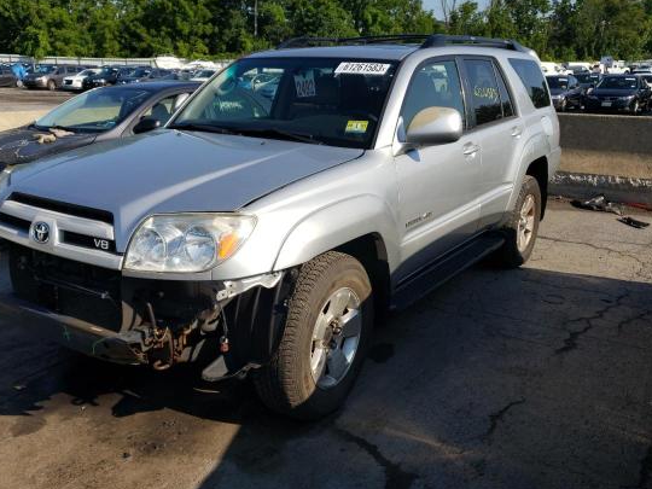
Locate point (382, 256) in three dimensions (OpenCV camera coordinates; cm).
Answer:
(31, 7, 373)

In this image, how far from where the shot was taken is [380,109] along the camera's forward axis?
3.93 m

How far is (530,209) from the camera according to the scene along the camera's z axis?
20.3ft

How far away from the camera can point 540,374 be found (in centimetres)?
407

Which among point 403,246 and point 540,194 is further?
point 540,194

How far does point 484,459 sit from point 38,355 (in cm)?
280

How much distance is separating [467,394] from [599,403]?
724 mm

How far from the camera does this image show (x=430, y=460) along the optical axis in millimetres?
3196

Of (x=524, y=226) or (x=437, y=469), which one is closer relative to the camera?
(x=437, y=469)

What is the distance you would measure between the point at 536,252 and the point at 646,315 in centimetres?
175

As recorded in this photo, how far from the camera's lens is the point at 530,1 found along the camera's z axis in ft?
226

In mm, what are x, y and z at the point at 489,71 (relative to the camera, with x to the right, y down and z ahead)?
(1302, -1375, 5329)

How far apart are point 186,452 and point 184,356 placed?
1.83 feet

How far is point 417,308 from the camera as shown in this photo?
511 cm

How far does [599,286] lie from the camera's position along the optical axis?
18.7 feet

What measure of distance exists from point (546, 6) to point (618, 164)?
69.1 metres

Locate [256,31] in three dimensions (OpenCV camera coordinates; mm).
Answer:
(-8163, -24993, 78792)

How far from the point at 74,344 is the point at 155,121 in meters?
2.45

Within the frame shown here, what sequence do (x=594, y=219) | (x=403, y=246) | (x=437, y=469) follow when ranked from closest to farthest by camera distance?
(x=437, y=469), (x=403, y=246), (x=594, y=219)

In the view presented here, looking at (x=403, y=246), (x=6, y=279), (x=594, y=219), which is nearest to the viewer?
(x=403, y=246)

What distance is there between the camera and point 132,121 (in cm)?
703

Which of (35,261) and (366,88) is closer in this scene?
(35,261)

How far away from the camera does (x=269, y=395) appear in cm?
326
